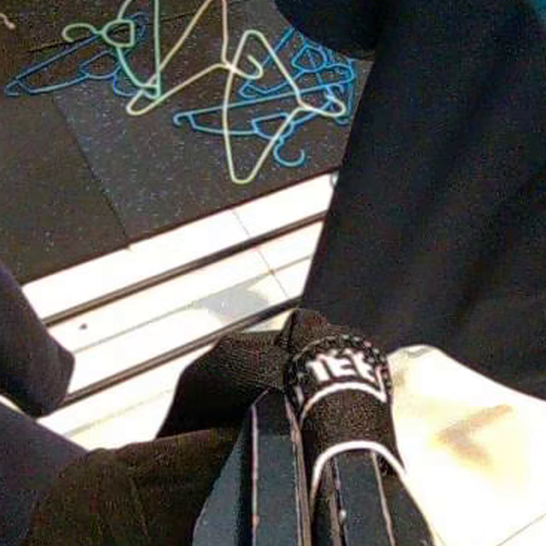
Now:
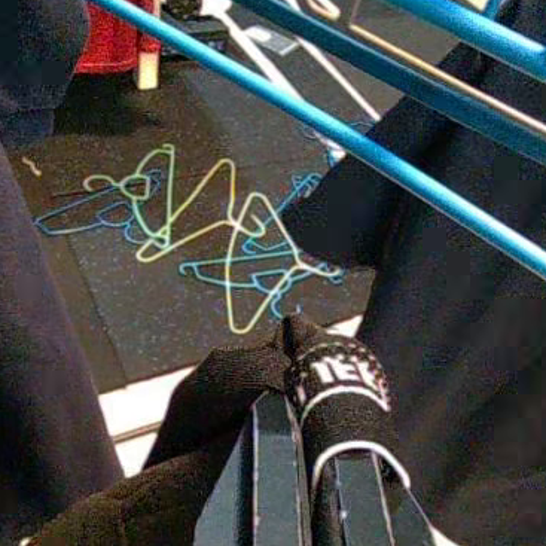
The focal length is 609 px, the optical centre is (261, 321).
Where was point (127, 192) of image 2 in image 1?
[110, 40]
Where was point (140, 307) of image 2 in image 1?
[135, 163]
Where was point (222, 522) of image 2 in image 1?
on the gripper
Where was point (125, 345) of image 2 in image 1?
[123, 204]
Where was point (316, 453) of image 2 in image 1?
on the gripper
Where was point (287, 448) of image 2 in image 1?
on the gripper
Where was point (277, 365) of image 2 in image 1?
on the gripper
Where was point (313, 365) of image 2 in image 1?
on the gripper
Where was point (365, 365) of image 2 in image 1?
on the gripper
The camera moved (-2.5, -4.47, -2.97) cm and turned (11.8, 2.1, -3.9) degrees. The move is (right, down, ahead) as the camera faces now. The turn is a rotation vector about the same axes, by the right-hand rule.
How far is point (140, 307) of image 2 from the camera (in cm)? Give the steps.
In image 1: (135, 163)
Lens distortion: small
Without the rotation = (135, 163) rotated by (-11.8, -2.1, 3.9) degrees = (123, 282)
Parallax in y = 282 − 307 = -25 px
Pixels from centre = 282 − 321 = -39 px
Depth = (focal length × move down − pixels from centre × move ahead) ÷ parallax = (609 × (-4.47) − (-39) × (-2.97)) ÷ (-25) = (-2722.23 − 115.83) ÷ (-25) = -2838.06 ÷ (-25) = 113.5 cm
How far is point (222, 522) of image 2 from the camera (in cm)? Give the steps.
In image 1: it moves with the camera, so can't triangulate
Depth ≈ 7.2 cm
